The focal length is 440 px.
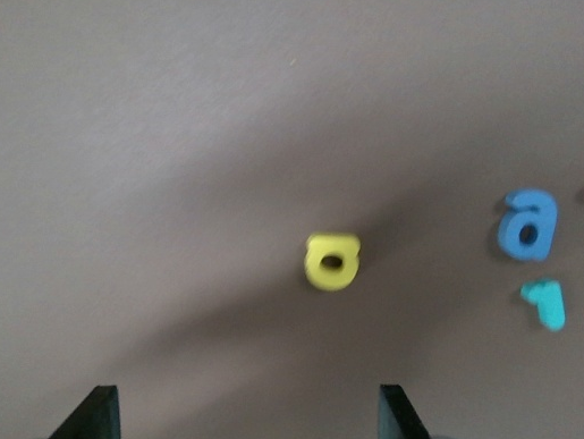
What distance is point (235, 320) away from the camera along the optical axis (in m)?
0.22

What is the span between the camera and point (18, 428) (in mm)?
222

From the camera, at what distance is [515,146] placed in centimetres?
21.2

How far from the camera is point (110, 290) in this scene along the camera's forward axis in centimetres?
21.2

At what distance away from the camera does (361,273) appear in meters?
0.22

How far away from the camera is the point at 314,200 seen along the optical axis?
0.21 metres

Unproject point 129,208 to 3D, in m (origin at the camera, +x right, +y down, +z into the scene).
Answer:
(-0.077, -0.005, 0.205)

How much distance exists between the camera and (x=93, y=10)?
18.9 cm

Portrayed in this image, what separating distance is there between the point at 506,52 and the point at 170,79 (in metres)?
0.15

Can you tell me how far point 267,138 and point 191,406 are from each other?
0.14 meters

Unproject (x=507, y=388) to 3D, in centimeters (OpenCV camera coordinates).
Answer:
(11.6, 9.1, 23.6)

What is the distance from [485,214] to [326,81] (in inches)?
3.98

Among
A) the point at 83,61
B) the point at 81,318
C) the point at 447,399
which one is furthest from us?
the point at 447,399

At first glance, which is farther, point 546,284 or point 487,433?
point 487,433

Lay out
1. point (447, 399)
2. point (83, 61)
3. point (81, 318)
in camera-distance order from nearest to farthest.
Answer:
point (83, 61) < point (81, 318) < point (447, 399)

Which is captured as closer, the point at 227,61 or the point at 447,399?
the point at 227,61

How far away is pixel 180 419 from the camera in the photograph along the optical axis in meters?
0.23

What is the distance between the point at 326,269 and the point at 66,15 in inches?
6.42

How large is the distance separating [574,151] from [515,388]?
126 mm

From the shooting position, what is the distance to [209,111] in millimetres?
200

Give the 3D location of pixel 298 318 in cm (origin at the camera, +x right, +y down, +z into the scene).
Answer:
(0.3, 5.0, 22.1)

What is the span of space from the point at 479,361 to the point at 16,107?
0.848 feet

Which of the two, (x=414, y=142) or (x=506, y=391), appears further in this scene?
(x=506, y=391)
